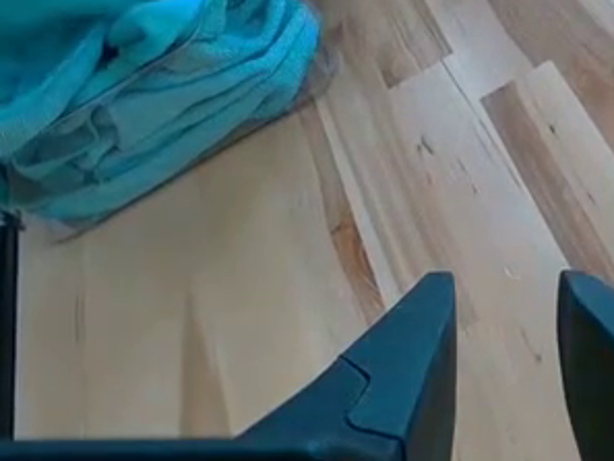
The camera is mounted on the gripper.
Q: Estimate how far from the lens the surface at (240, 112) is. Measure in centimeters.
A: 40.9 cm.
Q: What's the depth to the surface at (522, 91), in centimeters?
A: 33.8 cm.
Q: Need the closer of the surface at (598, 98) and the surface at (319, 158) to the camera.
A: The surface at (598, 98).
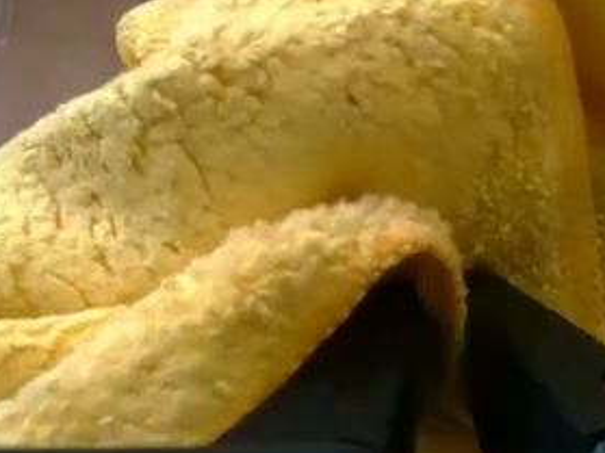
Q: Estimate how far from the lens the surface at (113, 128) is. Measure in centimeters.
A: 8.9 cm.
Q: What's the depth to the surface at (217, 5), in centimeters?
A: 9.5 cm.
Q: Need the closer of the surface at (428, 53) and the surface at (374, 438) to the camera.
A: The surface at (374, 438).
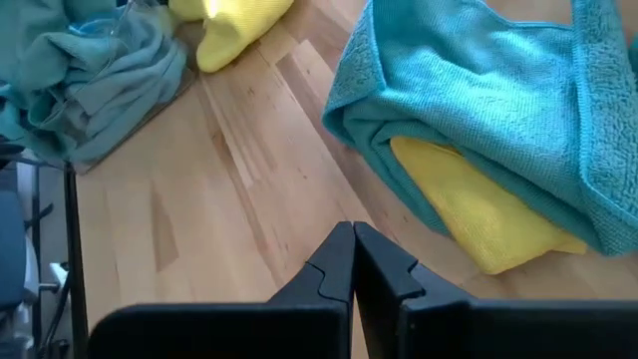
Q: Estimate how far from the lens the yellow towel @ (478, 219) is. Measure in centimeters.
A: 19.9 cm.
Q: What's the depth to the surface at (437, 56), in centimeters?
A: 22.9 cm.
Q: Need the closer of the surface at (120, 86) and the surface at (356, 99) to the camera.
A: The surface at (356, 99).
